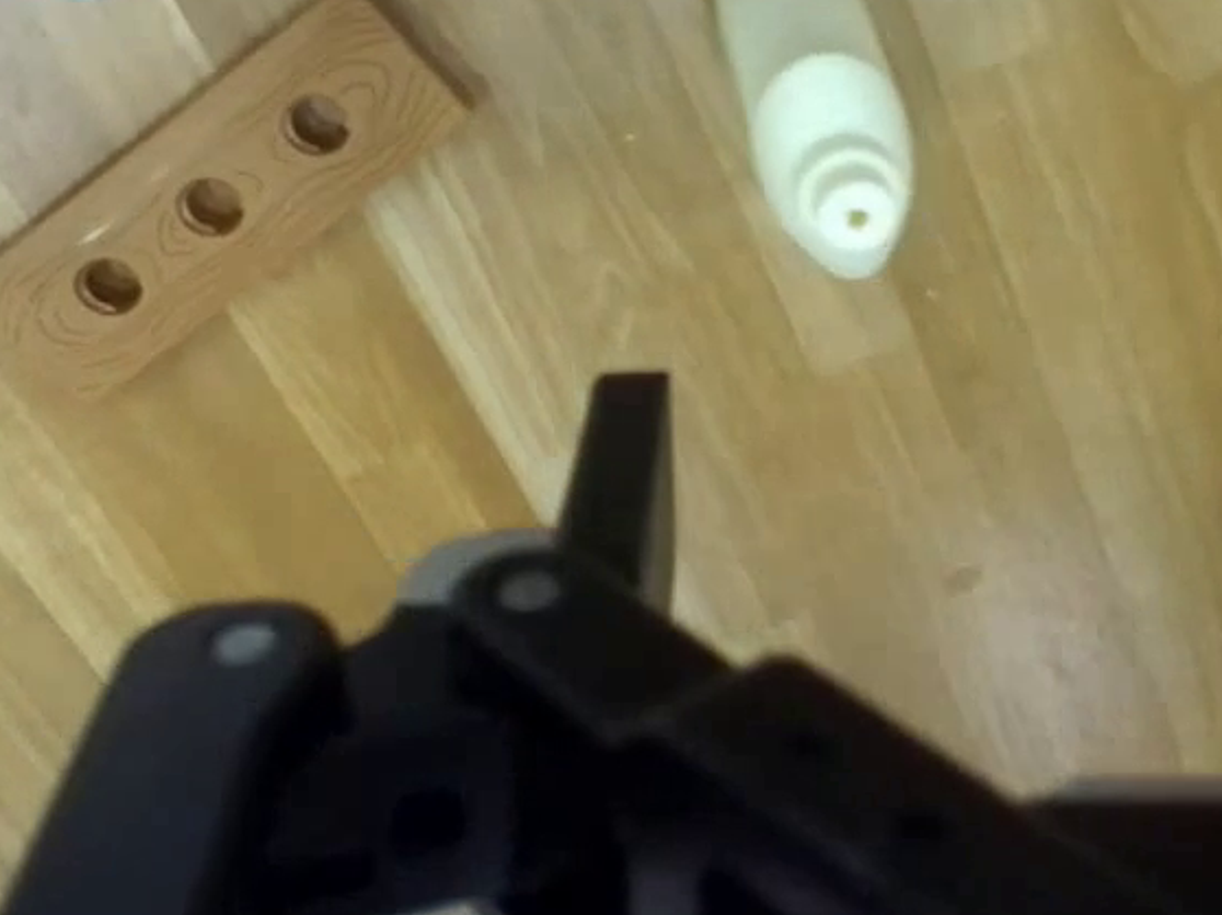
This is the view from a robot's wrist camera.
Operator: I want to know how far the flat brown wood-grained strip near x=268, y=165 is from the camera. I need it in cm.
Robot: Approximately 34.1 centimeters.
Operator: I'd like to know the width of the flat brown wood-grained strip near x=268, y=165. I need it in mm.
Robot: It measures about 41 millimeters.
